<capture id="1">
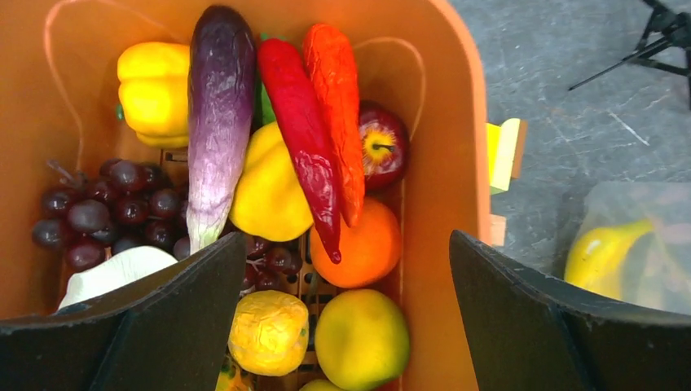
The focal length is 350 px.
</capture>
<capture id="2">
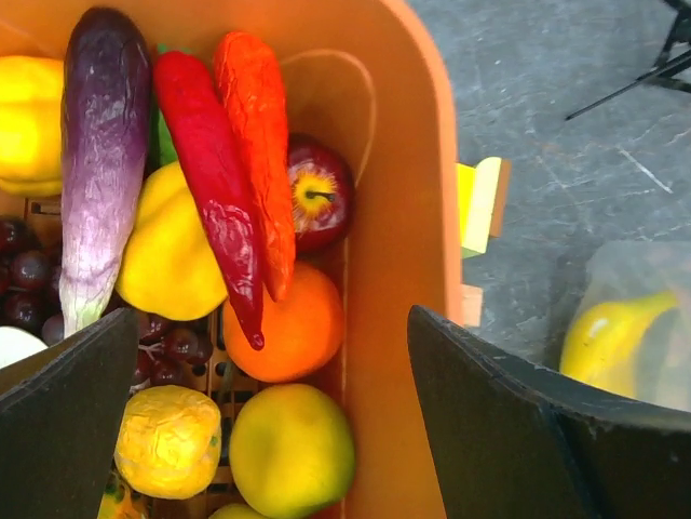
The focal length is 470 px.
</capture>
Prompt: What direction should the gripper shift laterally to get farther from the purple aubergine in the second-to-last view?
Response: Right.

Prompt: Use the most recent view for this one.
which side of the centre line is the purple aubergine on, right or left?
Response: Left.

